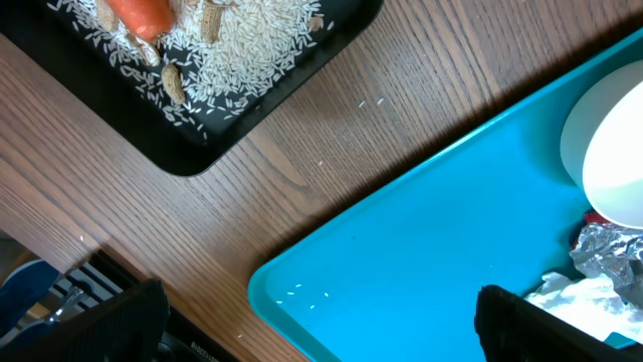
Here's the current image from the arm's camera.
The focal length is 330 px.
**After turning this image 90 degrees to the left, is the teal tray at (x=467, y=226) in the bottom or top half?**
top

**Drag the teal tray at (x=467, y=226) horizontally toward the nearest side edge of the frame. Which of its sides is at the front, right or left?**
right

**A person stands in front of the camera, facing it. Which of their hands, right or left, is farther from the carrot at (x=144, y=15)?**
left

